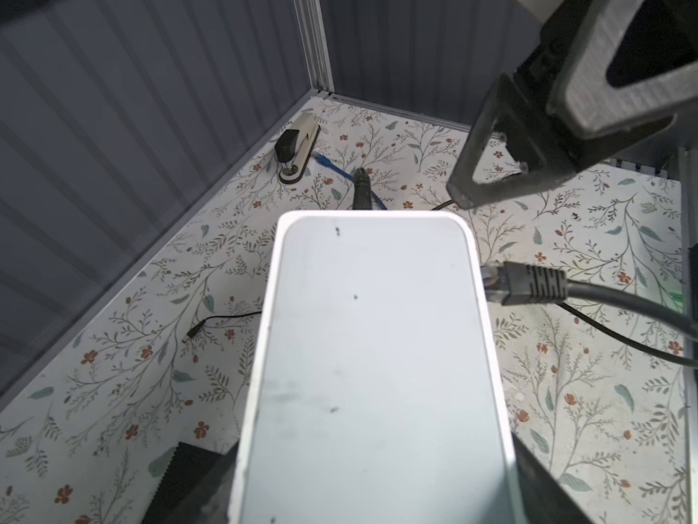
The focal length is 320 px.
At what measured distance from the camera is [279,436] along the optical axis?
82mm

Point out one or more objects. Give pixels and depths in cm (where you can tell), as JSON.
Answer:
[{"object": "black cable plug", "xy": [529, 284]}, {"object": "white switch", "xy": [378, 358], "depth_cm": 9.0}, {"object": "stapler", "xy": [296, 147], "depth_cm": 57.5}]

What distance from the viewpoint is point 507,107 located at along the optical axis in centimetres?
16.9

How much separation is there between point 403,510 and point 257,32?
72.3cm

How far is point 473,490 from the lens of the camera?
0.239 feet

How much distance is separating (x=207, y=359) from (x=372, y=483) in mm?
393

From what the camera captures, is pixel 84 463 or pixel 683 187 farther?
pixel 683 187

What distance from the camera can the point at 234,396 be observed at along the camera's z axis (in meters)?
0.386

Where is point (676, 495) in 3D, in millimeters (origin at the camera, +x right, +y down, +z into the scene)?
(309, 206, 270)

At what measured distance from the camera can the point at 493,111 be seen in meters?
0.168

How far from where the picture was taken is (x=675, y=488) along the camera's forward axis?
27.2 centimetres

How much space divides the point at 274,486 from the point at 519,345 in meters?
0.371

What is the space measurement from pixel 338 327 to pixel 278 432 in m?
0.030

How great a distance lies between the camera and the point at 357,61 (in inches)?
28.02

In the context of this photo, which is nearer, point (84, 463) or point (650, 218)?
point (84, 463)

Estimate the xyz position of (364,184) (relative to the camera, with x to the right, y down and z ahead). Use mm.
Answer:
(7, -30, 136)

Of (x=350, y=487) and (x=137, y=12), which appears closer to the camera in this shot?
(x=350, y=487)

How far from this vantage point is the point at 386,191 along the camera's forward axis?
53.9cm
